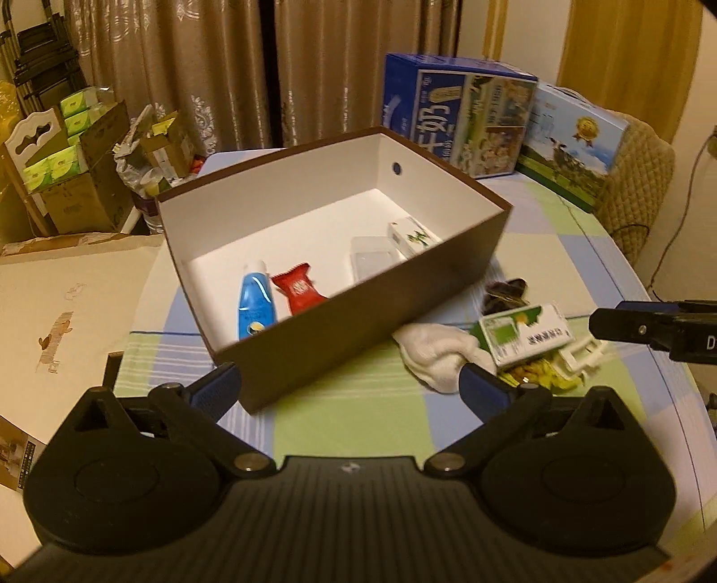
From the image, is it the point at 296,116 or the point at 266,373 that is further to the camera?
the point at 296,116

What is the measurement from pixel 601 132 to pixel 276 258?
62.3 cm

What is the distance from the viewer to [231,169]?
0.382m

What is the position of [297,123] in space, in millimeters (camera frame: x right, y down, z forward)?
(-253, -758, 1439)

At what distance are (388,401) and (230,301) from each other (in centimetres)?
22.1

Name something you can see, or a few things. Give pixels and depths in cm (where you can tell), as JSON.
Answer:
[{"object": "small white box", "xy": [412, 233], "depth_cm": 44.5}, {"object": "brown box", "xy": [359, 334], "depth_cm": 31.6}, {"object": "clear plastic case", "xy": [374, 265]}, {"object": "red sachet", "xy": [298, 287], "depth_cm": 37.3}, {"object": "blue tube", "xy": [256, 305], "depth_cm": 36.5}]

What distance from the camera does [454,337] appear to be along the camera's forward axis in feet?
0.987

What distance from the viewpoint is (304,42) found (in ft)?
3.821

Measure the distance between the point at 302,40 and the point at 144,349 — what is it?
1394 mm

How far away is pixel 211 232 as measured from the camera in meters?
0.424

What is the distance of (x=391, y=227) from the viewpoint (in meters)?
0.455

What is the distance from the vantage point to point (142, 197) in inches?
37.38

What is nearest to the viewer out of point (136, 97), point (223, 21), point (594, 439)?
point (594, 439)

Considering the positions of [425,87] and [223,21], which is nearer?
[425,87]

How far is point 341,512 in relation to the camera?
0.047 metres

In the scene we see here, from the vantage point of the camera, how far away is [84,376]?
57.1cm

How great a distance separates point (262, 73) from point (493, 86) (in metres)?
1.170

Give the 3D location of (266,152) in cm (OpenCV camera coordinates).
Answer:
(-17.9, -27.9, 65.4)
